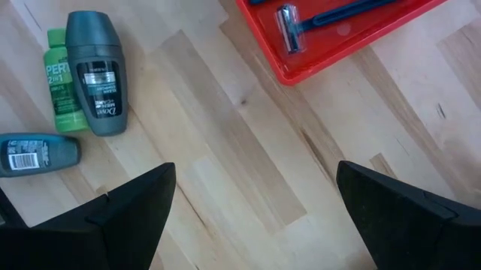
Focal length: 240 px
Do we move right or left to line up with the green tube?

left

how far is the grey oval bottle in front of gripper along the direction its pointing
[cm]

11.9

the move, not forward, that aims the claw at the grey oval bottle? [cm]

13.6 to the left; 3.4 up

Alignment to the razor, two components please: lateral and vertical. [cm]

3.1 to the right; 6.8 up

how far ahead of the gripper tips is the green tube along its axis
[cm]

13.4

